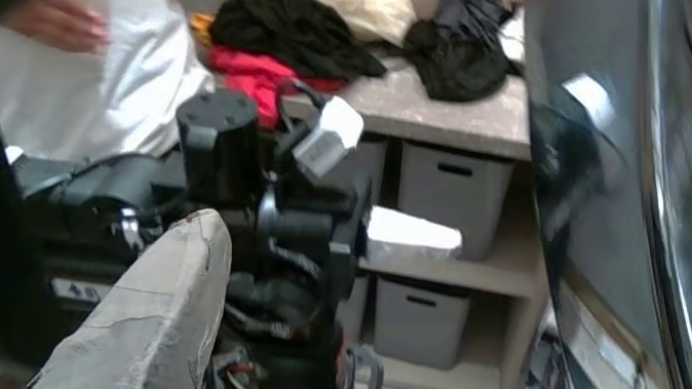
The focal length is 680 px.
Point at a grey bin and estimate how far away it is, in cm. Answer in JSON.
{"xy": [455, 181], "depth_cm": 145.2}
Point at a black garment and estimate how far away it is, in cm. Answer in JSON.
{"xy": [281, 25], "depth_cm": 127.7}
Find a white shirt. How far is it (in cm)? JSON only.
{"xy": [85, 107], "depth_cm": 100.8}
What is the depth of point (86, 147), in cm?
101.7
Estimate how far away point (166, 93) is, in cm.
110.4
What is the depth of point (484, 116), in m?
1.34
